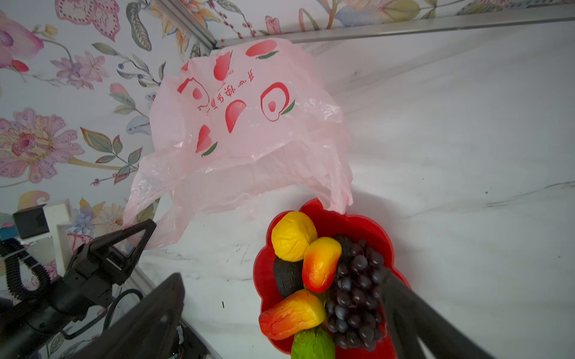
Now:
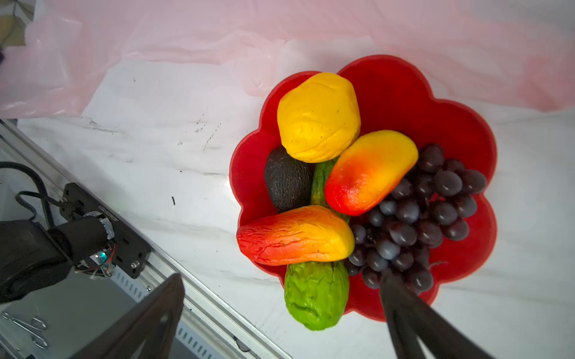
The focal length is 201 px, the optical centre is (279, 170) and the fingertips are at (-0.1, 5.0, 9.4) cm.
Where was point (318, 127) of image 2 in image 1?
[287, 242]
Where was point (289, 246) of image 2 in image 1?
[285, 319]
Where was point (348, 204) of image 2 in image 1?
[311, 284]
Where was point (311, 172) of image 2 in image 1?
[300, 267]
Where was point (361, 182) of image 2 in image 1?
[313, 269]
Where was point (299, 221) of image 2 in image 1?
[289, 300]
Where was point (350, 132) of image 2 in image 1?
[304, 241]
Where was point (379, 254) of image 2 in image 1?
[337, 317]
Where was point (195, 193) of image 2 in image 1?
[236, 296]
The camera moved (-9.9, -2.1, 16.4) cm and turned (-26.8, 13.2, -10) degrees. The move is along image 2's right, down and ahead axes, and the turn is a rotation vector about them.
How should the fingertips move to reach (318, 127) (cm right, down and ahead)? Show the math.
Match in image 1: (287, 242)
Lens distortion: small
Corrected for the turn = (287, 242) rotated by (26.8, -13.2, 10) degrees = (236, 142)
Shift in x = 236 - 318 = -82 px
Pixels from centre = 236 - 279 = -43 px
Depth = (focal length × move right - pixels from centre × move ahead) / shift = (201 × (-9.9) - (-43) × 16.4) / (-82) = (-1989.9 - (-705.2)) / (-82) = -1284.7 / (-82) = 15.7 cm
Right of the camera ≈ 3.0 cm
Down from the camera ≈ -3.1 cm
From the fingertips = (right, down, depth) - fingertips = (3.0, -3.1, 15.7) - (-0.1, 5.0, 9.4) = (3.1, -8.1, 6.3) cm
Would the fingertips close on that exact spot? no
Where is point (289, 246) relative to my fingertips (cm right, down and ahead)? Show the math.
Match in image 1: (285, 319)
Lens distortion: small
Corrected for the turn = (285, 319) rotated by (26.8, -13.2, 10) degrees = (226, 202)
Shift in x = 226 - 289 = -63 px
Pixels from centre = 226 - 279 = -53 px
Depth = (focal length × move right - pixels from centre × move ahead) / shift = (201 × (-9.9) - (-53) × 16.4) / (-63) = (-1989.9 - (-869.2)) / (-63) = -1120.7 / (-63) = 17.8 cm
Right of the camera ≈ 0.8 cm
Down from the camera ≈ 6.3 cm
From the fingertips = (right, down, depth) - fingertips = (0.8, 6.3, 17.8) - (-0.1, 5.0, 9.4) = (0.9, 1.3, 8.4) cm
Would the fingertips close on that exact spot? no
